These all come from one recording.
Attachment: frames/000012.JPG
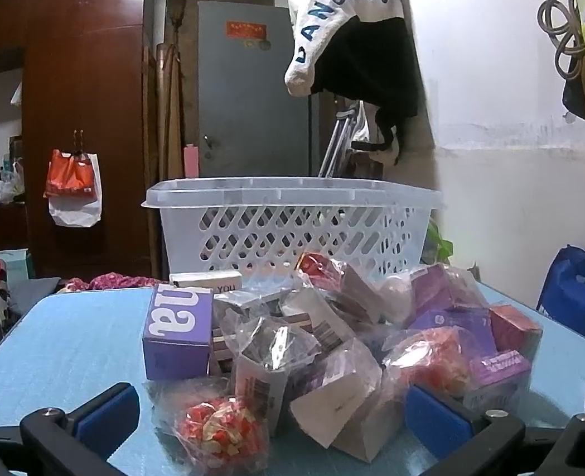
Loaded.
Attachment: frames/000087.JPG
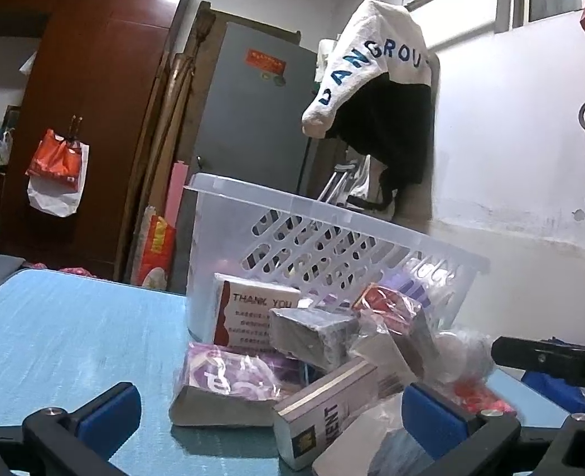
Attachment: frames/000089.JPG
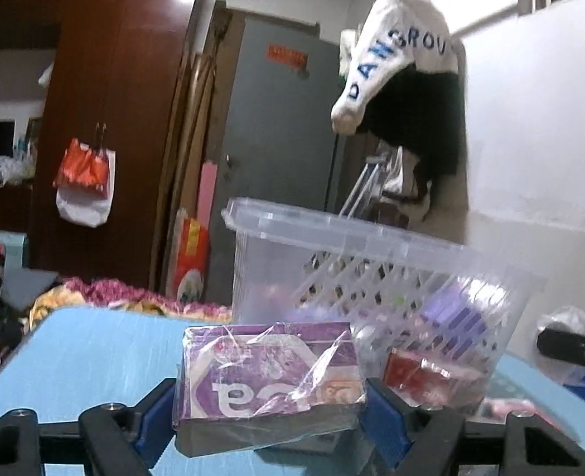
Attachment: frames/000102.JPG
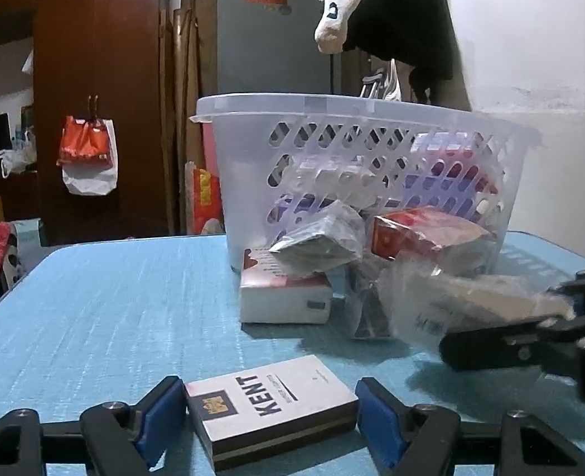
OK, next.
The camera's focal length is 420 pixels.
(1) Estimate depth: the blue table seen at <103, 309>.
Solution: 24.5 cm
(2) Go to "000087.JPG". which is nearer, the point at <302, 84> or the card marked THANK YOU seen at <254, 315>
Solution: the card marked THANK YOU seen at <254, 315>
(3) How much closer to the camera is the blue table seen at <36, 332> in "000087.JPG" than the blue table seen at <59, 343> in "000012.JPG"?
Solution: 8.3 cm
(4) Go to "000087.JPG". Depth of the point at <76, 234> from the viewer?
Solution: 213.6 cm
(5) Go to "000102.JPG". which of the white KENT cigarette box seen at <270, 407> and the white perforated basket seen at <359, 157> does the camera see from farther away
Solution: the white perforated basket
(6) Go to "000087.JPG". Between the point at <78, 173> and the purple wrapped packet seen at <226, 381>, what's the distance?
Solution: 222.8 cm
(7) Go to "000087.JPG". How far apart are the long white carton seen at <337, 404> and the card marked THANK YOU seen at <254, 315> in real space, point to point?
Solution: 7.8 cm
